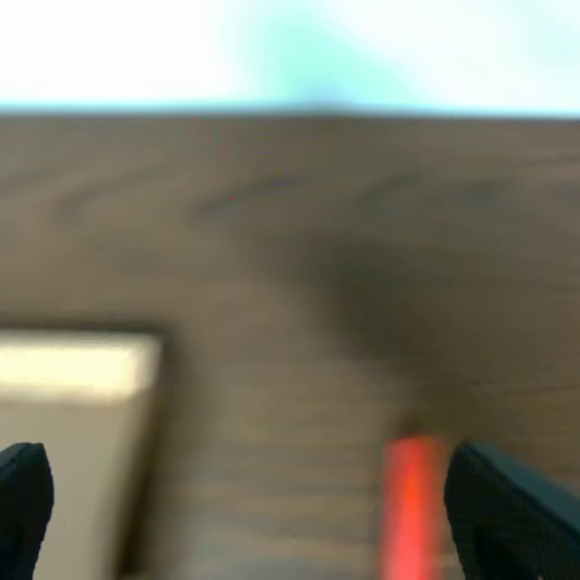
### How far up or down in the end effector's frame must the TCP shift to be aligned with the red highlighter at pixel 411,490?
16.1 cm down

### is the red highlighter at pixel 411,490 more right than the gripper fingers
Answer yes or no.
Yes

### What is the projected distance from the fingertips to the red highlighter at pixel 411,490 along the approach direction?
~15.5 cm

